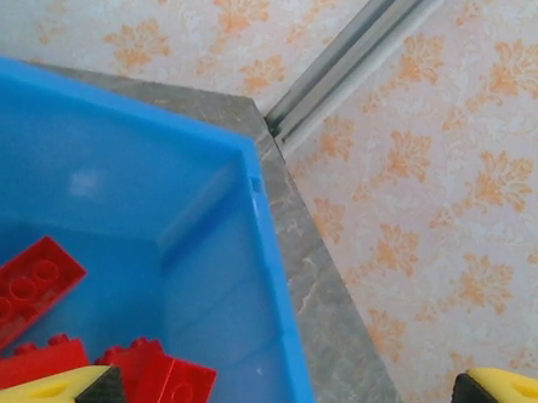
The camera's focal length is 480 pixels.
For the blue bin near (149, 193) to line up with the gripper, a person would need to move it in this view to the right.
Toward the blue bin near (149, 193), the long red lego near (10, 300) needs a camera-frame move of 55 mm right, 56 mm up and 57 mm forward.
